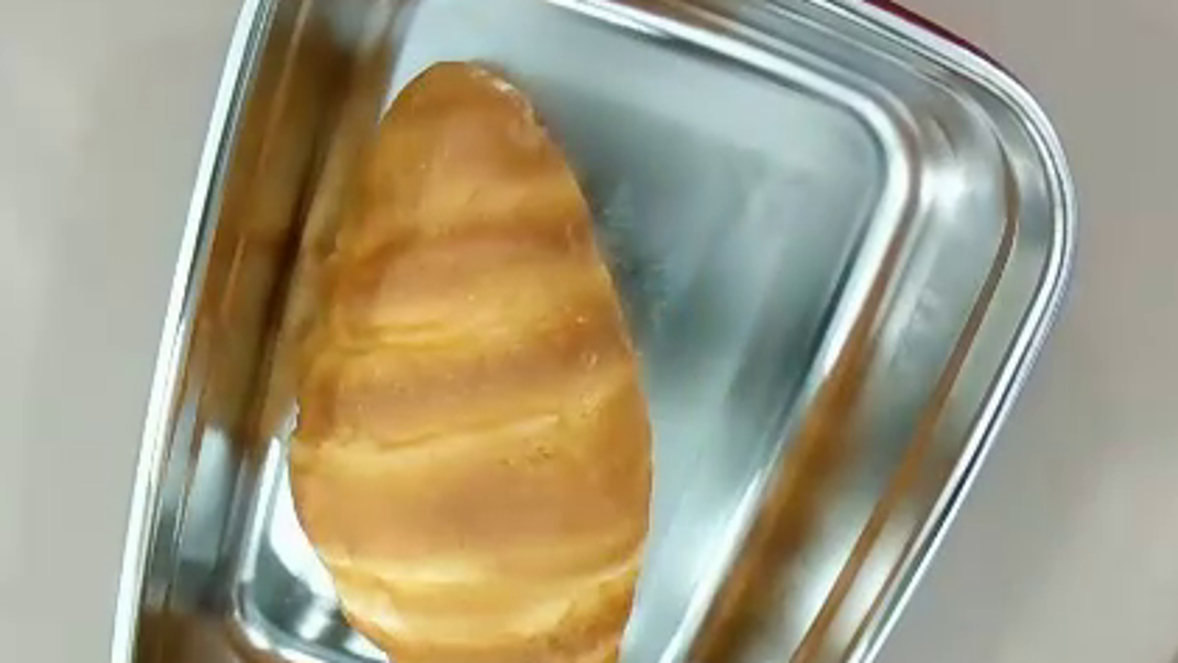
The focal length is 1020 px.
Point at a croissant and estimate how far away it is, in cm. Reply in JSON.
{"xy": [468, 524], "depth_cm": 16.8}
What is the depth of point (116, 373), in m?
0.21
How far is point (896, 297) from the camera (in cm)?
18.4
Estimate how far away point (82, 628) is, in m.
0.24
